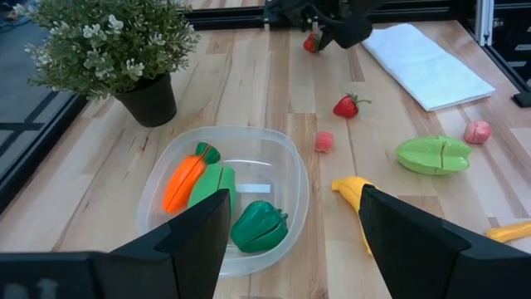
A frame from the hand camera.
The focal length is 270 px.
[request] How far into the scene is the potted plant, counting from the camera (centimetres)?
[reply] 29.6
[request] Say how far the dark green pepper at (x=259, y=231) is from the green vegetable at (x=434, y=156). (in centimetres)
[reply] 22.0
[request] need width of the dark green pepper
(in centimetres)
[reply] 4.3
